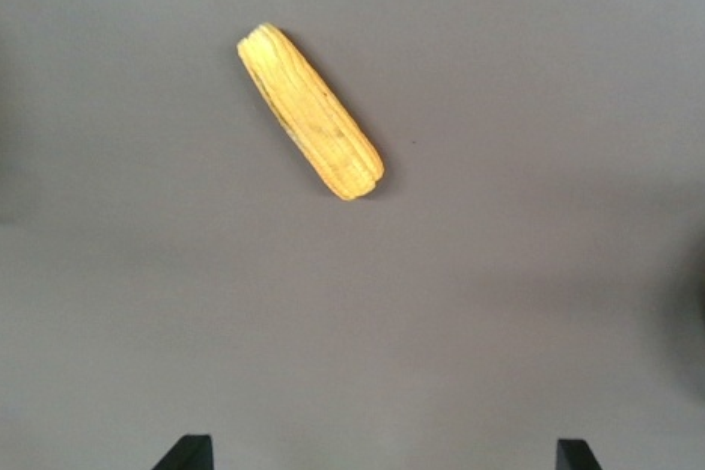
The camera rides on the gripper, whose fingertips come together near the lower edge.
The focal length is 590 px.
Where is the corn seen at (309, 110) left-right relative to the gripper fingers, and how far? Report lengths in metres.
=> That's 0.080 metres left.
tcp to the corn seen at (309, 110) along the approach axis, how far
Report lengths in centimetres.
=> Around 31.1 centimetres forward.
